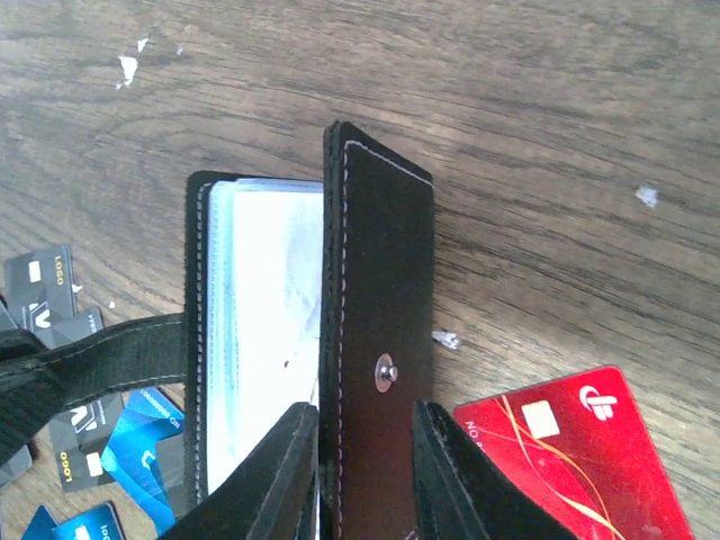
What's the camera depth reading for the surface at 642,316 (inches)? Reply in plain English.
Roughly 5.1 inches from the viewpoint.
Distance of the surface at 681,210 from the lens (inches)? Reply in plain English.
Roughly 4.9 inches.
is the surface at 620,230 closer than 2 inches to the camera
No.
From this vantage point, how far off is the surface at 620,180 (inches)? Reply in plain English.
Its depth is about 5.2 inches.
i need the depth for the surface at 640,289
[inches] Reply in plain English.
That's 5.1 inches.
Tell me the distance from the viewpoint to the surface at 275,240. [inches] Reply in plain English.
Approximately 4.8 inches.
